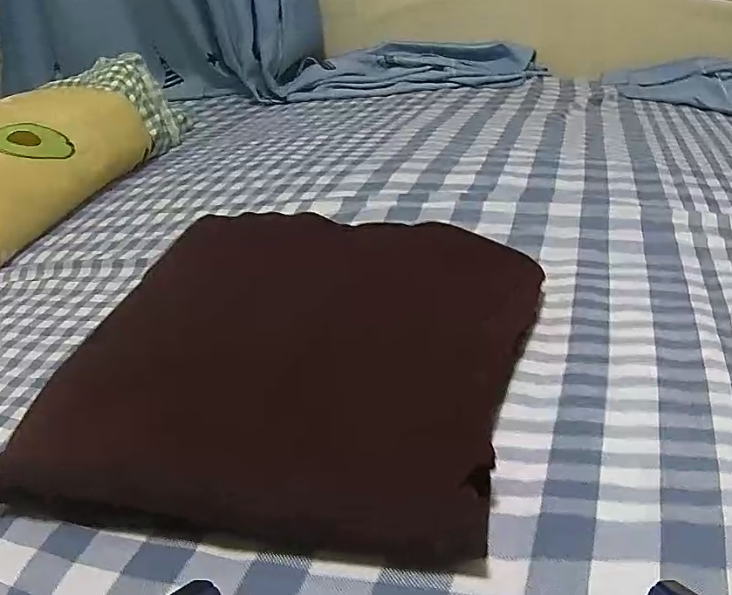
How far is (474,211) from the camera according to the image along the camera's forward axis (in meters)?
0.651

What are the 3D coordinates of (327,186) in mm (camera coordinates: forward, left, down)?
(775, 47, -134)

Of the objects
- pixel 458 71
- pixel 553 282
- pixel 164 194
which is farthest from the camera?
pixel 458 71

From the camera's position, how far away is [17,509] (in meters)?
0.336

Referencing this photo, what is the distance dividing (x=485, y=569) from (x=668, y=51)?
4.431 feet

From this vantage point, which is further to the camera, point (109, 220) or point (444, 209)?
point (109, 220)

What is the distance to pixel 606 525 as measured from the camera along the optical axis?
0.279 metres

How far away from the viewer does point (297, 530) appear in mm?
280

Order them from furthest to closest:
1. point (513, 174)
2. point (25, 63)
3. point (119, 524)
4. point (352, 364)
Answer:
point (25, 63), point (513, 174), point (352, 364), point (119, 524)

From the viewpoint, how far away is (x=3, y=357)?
52.2 cm

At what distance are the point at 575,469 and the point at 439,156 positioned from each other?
1.947 ft

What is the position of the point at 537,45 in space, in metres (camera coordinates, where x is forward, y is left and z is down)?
(1.361, -0.362, -0.581)

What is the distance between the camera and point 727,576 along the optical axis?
0.238 meters

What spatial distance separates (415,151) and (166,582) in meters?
0.698

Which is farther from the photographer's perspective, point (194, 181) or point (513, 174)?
point (194, 181)

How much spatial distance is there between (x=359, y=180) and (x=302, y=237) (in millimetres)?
262

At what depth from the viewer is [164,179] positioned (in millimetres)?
931

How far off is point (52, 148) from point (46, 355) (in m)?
0.459

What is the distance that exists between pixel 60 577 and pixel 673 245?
54.6 cm

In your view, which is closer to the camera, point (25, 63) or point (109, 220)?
point (109, 220)

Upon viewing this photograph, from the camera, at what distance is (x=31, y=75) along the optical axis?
5.243 ft

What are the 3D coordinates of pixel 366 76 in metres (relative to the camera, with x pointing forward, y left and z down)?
(1.337, 0.007, -0.474)

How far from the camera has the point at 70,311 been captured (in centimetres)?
58.2
